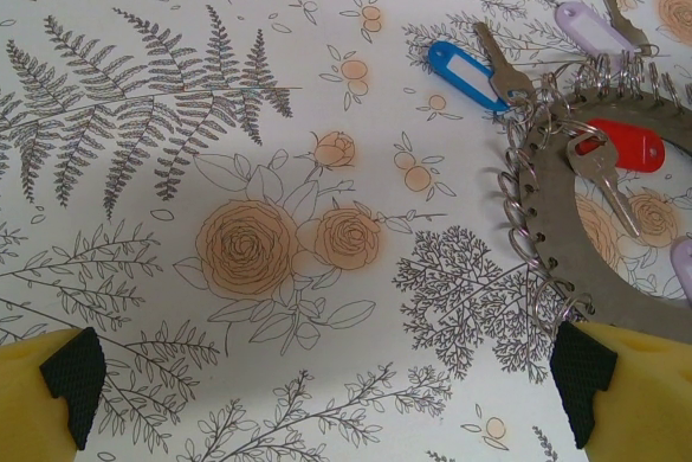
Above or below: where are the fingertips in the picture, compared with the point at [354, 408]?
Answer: above
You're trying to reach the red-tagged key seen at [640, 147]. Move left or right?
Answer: right
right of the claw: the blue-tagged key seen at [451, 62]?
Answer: yes
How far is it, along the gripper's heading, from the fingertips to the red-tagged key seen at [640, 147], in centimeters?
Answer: 14.0
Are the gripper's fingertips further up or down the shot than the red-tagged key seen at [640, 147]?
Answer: down
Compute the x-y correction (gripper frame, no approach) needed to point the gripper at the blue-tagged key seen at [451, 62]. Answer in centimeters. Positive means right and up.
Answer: (6.4, 2.4)
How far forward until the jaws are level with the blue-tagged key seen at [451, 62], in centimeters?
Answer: 16.2
